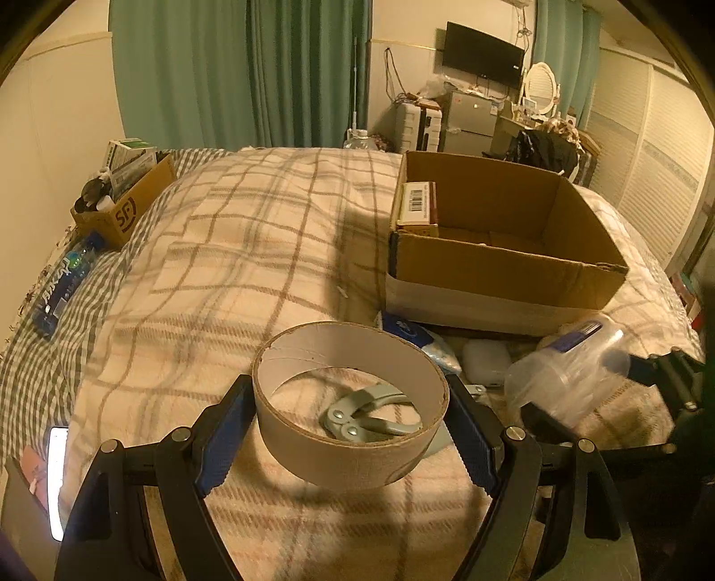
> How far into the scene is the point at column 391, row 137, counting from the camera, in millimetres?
1953 millimetres from the camera.
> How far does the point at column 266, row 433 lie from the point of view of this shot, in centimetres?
I'd say 9.1 centimetres.
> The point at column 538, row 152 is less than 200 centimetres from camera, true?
yes
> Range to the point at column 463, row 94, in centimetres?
Looks like 137.4 centimetres.
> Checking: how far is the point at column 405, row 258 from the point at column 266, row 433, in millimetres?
Close to 145 millimetres.
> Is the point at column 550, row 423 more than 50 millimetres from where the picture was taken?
yes
